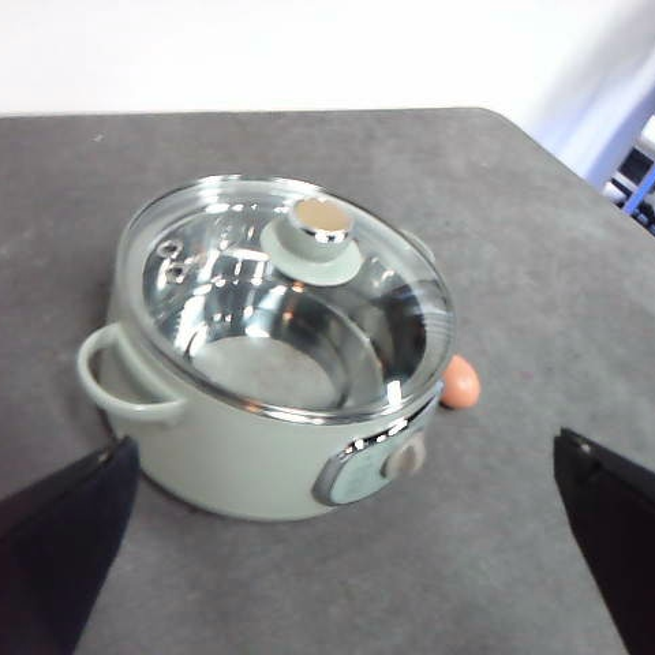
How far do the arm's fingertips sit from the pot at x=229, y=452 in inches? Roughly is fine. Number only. 10
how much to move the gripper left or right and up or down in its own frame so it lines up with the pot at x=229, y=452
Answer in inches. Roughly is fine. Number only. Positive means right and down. [-3, 5]
